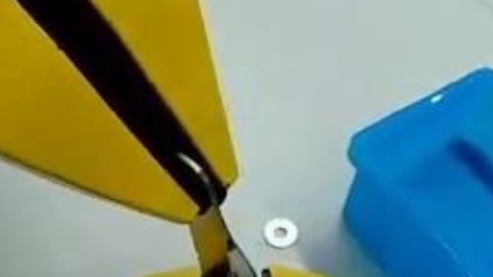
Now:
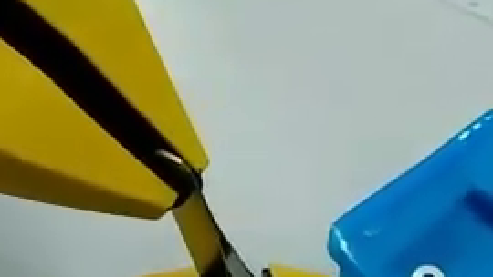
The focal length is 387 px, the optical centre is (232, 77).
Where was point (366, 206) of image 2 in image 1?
[377, 128]
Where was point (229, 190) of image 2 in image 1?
[244, 117]
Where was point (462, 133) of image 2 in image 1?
[455, 84]
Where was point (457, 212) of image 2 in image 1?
[445, 154]
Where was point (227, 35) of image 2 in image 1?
out of view
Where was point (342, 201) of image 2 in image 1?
[345, 135]
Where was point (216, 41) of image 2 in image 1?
out of view
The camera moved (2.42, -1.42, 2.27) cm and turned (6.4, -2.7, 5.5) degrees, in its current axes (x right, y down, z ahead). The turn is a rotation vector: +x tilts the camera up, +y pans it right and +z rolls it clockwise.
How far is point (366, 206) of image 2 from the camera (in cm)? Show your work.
In image 1: (377, 128)
Lens distortion: too large to triangulate
Depth: about 12.8 cm
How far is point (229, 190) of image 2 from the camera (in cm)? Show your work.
In image 1: (244, 117)
Lens distortion: small
Corrected for the turn = (244, 117) rotated by (-6.4, 2.7, -5.5) degrees = (269, 159)
Shift in x = 269 - 229 = 40 px
Pixels from centre = 269 - 232 = 37 px
Depth = (focal length * move right - pixels from centre * move ahead) / shift = (387 * 2.42 - 37 * 2.27) / 40 = (936.54 - 83.99) / 40 = 852.55 / 40 = 21.3 cm
